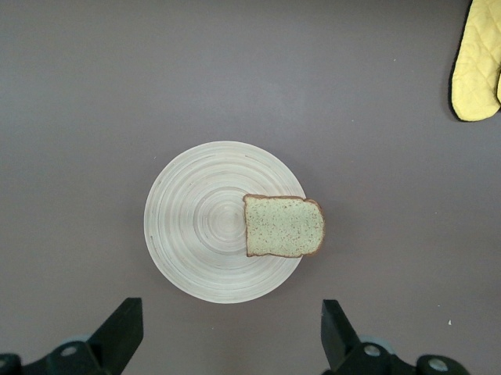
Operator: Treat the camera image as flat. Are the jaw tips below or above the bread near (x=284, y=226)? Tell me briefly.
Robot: In the camera image, the jaw tips are below the bread near (x=284, y=226).
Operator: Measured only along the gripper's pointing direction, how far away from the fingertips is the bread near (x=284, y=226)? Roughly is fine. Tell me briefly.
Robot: About 369 mm along the axis.
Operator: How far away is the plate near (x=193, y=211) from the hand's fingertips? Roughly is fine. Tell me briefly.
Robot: I'd put it at 415 mm.
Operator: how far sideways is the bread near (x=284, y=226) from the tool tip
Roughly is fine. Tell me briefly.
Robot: Close to 65 mm right.
